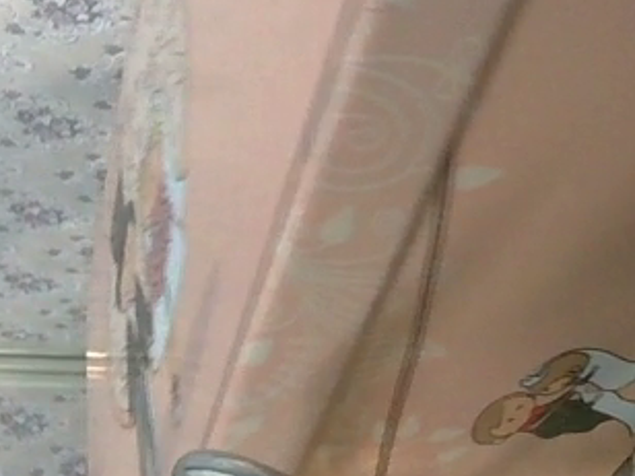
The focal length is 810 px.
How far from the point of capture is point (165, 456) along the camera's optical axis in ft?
0.494

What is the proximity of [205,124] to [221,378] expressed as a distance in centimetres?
4.8

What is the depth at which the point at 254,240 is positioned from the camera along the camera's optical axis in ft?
0.353

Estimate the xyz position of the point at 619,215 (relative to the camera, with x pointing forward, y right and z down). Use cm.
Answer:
(10.4, 4.0, -0.3)

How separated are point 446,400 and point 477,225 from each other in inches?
1.40

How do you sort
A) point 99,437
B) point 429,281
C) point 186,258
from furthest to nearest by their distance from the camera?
point 99,437, point 186,258, point 429,281

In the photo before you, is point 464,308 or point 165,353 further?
point 165,353

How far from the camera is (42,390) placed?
2.975 ft

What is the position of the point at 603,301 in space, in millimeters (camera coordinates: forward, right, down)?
(116, 42, 9)

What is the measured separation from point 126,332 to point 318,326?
12.1cm

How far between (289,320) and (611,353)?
5.5 centimetres

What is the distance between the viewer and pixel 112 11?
0.553 meters

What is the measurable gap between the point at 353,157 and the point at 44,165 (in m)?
0.625

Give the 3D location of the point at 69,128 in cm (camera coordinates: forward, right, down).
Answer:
(63.9, -19.3, -8.5)

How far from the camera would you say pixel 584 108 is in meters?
0.091

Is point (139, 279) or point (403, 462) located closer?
point (403, 462)

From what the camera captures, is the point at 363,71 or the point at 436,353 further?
the point at 436,353

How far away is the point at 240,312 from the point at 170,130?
2.87 inches

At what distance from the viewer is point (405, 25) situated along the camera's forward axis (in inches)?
3.18

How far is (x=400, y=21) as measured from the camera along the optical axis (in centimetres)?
8.1

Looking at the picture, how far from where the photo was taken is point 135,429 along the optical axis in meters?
0.187

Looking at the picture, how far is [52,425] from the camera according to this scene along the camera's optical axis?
0.889m

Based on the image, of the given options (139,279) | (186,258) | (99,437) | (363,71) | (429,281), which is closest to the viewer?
(363,71)
